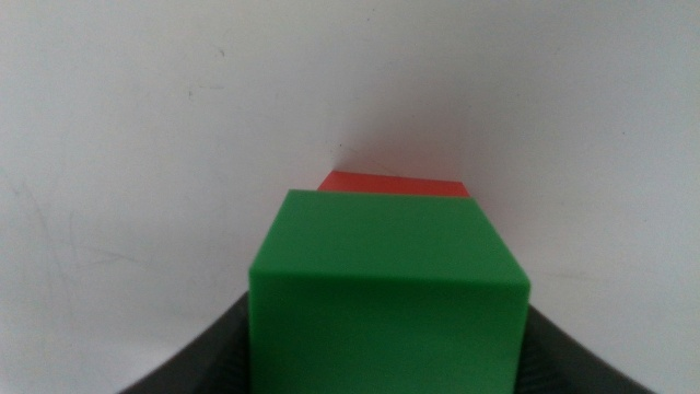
> Robot, is the green block @ 388,296 under 1.8 cm from your finger tips?
no
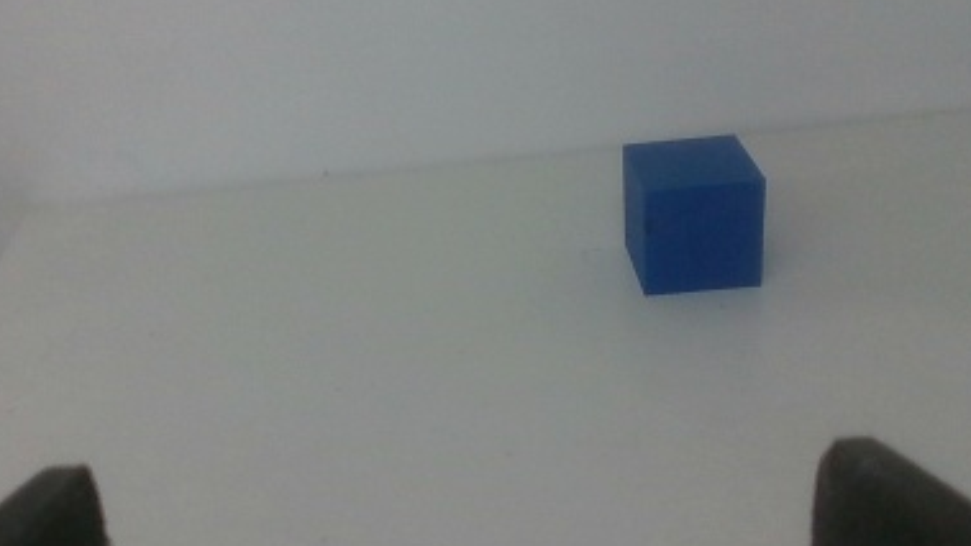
> Robot, is the blue cube @ 690,214 under 24 cm from your finger tips?
no
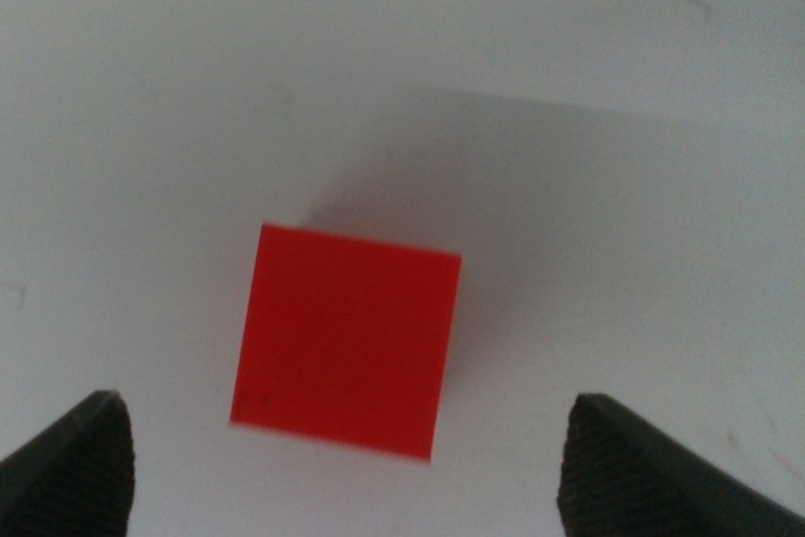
> Robot, is the red cube @ 346,343 under 3 cm from your finger tips?
no
